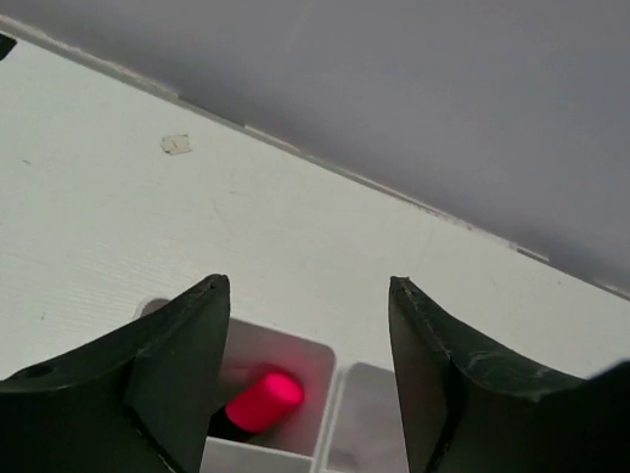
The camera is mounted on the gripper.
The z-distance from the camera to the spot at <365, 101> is 49.9 centimetres.
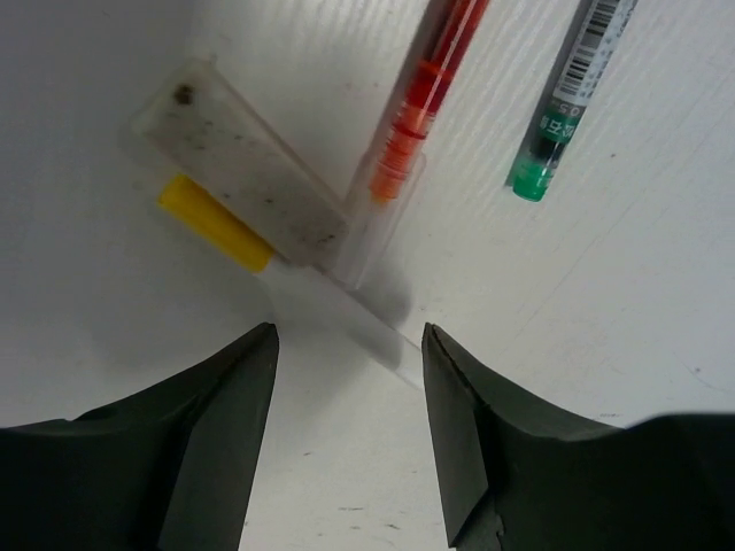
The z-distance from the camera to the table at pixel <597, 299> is 18.4 centimetres.
